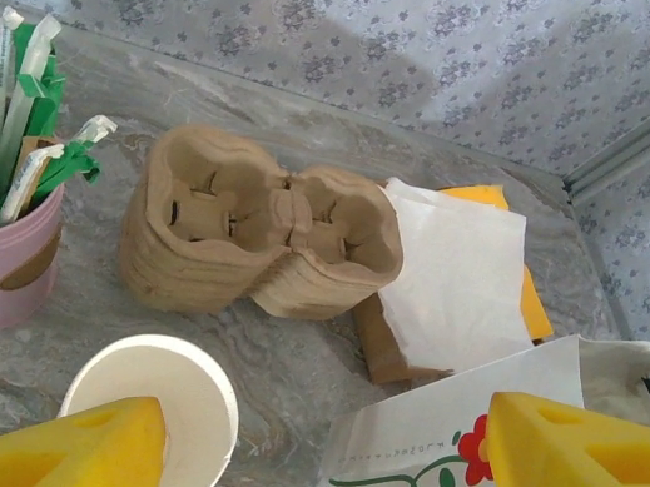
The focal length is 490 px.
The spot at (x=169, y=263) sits 32.5 cm from the camera.
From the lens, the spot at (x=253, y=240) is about 36.8 cm away.
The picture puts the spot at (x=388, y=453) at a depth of 33.6 cm.
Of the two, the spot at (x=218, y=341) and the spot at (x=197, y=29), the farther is the spot at (x=197, y=29).
